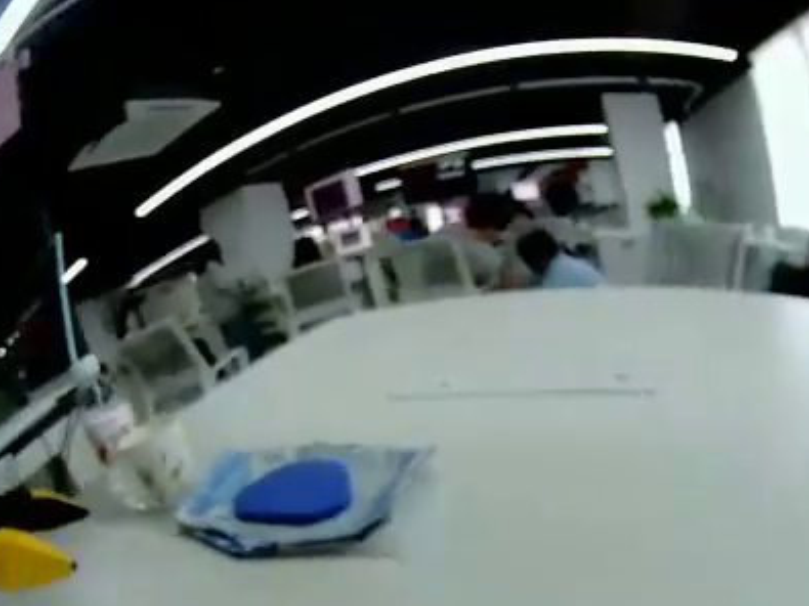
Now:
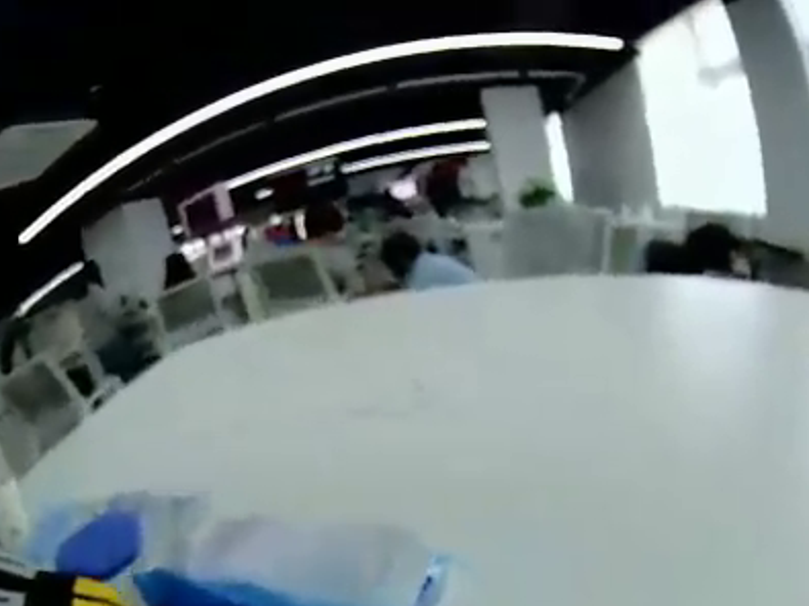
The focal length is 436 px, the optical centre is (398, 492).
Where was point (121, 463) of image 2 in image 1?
[295, 419]
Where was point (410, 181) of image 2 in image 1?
[531, 183]
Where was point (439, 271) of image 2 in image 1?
[574, 273]
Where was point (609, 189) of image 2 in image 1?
[729, 205]
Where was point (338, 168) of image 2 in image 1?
[469, 164]
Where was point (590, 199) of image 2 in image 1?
[713, 214]
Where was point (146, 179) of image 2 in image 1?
[268, 162]
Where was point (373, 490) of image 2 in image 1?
[609, 464]
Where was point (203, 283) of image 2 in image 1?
[333, 266]
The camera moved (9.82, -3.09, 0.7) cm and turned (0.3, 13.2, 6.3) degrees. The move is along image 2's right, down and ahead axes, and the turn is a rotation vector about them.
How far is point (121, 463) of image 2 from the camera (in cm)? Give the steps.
Same point in image 1: (295, 419)
Lens distortion: too large to triangulate
Depth ≈ 47.1 cm
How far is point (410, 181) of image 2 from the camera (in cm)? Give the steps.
Same point in image 1: (531, 183)
Lens distortion: too large to triangulate
Depth ≈ 439.6 cm
